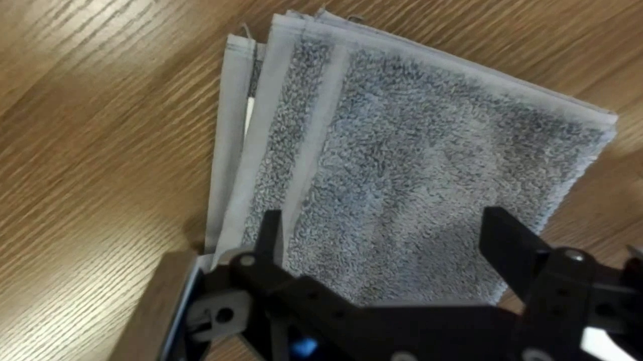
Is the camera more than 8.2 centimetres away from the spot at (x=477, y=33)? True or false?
true
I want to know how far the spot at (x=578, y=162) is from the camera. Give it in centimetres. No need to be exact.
16 centimetres
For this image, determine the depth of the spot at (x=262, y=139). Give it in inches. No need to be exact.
8 inches
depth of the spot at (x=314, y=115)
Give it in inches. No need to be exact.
7 inches
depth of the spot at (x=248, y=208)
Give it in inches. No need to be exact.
8 inches
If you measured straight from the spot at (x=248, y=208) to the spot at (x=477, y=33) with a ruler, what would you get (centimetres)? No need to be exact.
15 centimetres
